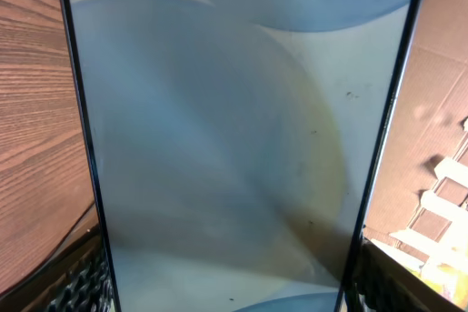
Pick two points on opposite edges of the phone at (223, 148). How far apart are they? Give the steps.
True size ≈ 7.6 cm
Opposite edges: (86, 148), (381, 148)
Size in the image = 381 - 86 = 295 px
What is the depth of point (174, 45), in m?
0.067
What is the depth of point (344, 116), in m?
0.072
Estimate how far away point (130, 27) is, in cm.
6.5
